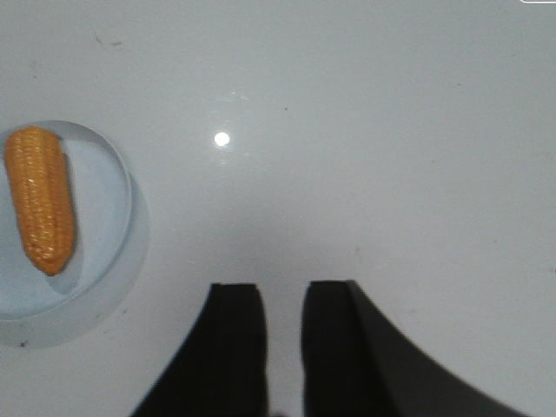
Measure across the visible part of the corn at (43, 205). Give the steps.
Physical span ≈ 13.4 cm
Edges: (27, 126), (58, 272)
Apparent span = √((58 - 27)² + (272 - 126)²) = 149 px
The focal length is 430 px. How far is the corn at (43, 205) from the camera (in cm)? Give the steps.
Distance = focal length · physical span / apparent span = 430 · 13.4 / 149 = 38.7 cm
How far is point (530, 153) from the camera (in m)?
0.373
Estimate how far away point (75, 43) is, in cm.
46.6
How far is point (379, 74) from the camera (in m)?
0.417
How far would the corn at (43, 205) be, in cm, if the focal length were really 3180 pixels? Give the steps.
Distance = focal length · physical span / apparent span = 3180 · 13.4 / 149 = 286.0 cm
